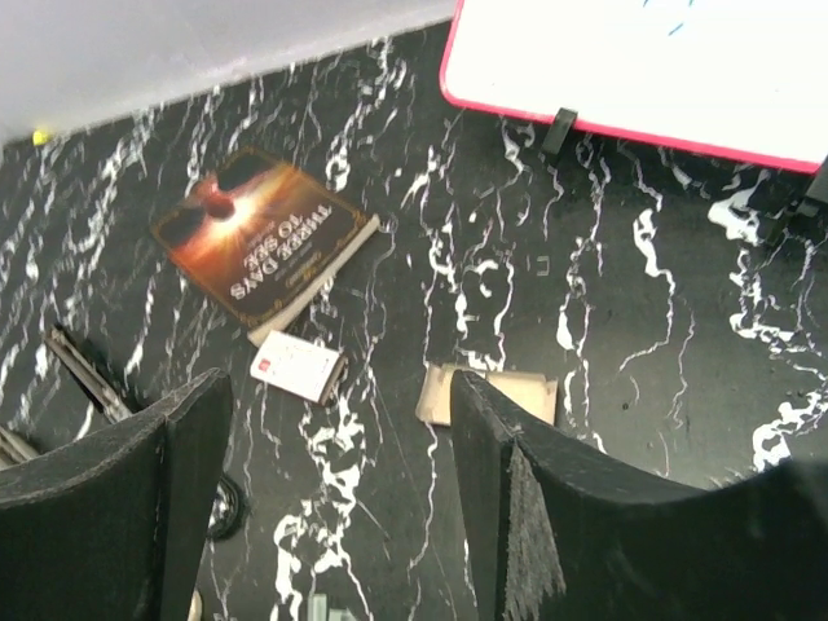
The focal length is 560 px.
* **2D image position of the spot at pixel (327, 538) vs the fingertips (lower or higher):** Lower.
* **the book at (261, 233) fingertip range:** 378 mm.
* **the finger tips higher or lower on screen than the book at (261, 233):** Lower.
